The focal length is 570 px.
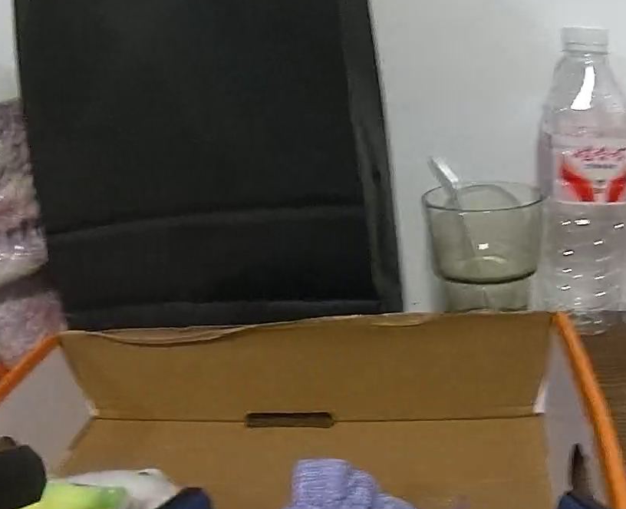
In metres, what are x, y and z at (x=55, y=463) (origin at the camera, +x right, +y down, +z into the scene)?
(-0.178, 0.131, 0.339)

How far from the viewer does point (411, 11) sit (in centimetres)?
39.8

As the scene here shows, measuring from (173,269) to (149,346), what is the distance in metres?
0.063

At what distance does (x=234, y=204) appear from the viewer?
0.364 metres

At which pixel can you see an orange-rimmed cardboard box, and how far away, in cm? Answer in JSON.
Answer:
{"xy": [596, 414], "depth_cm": 20.4}

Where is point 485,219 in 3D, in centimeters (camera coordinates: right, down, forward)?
(11.1, -2.5, 36.1)

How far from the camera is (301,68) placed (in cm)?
31.7

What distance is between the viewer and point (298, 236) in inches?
14.07

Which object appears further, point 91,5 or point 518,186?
point 518,186

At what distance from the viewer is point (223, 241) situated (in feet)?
1.237

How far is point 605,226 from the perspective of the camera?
0.362 meters

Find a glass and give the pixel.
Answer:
(481,234)

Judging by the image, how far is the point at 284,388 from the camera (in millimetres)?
343

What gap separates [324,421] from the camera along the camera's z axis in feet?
1.118

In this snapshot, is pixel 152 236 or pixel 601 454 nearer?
pixel 601 454

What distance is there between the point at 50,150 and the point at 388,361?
0.286m

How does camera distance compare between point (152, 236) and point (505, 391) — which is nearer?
point (505, 391)

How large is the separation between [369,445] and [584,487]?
0.460ft

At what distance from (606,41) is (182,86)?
0.916ft
